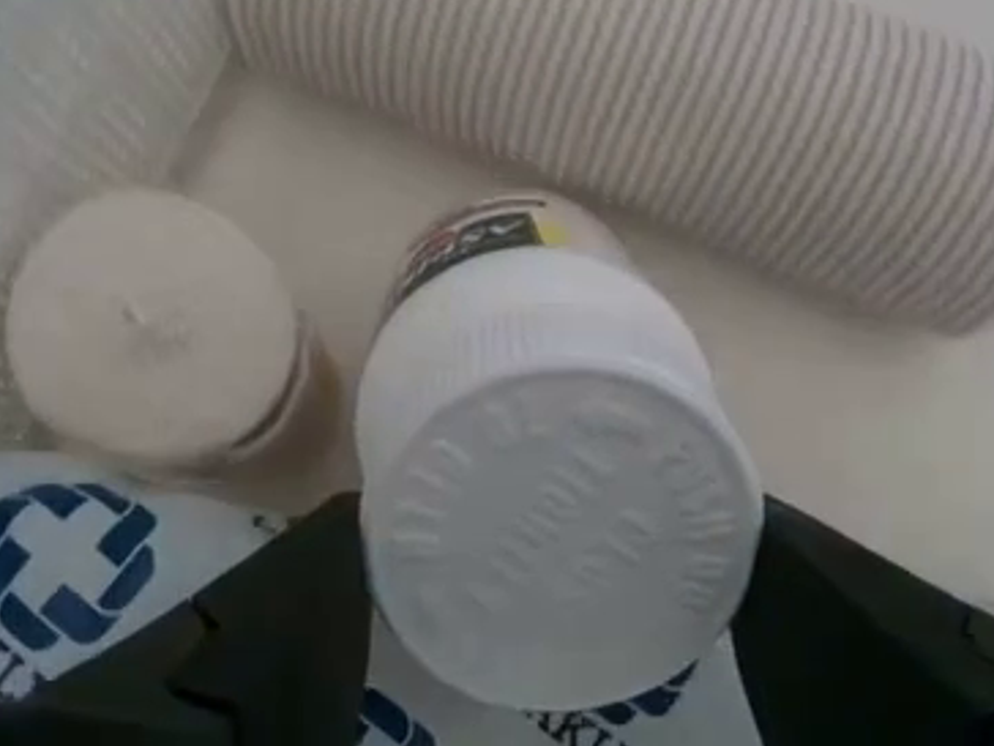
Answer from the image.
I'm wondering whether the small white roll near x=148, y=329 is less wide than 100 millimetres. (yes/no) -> yes
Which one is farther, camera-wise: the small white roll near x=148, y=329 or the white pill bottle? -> The small white roll is the more distant one.
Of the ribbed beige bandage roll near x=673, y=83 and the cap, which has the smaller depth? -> Looks like the cap.
